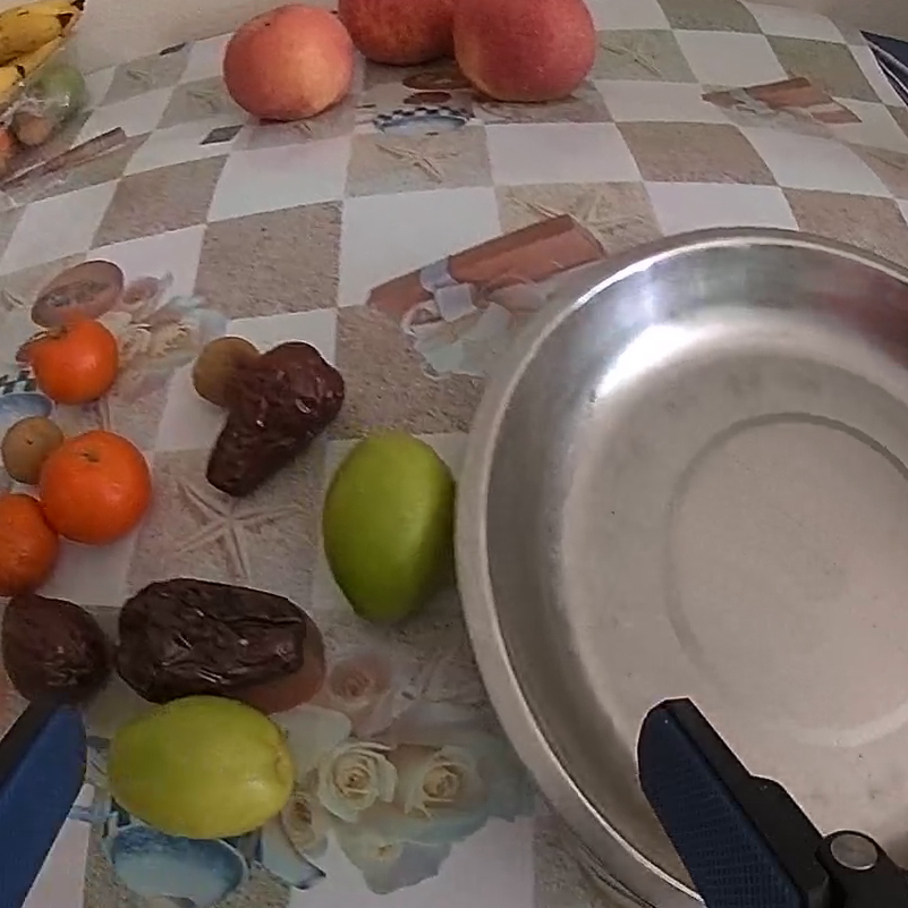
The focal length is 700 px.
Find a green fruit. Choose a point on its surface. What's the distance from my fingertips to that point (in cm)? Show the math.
Where the fingertips would meet: at (363, 702), depth ≈ 12.9 cm
Green fruit: at (389, 511), depth ≈ 18.5 cm
Ahead = object depth - fingertip depth = 18.5 - 12.9 = 5.6 cm
Right of the fingertips ≈ 0.7 cm
Down from the fingertips ≈ -3.6 cm
Straight-line distance = √(ahead² + right² + down²) = √(5.6² + 0.7² + (-3.6)²) = 6.7 cm
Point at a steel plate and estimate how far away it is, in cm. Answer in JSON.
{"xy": [760, 481], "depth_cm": 20.0}
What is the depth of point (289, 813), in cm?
18.2
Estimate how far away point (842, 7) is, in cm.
32.1
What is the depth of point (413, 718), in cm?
18.9
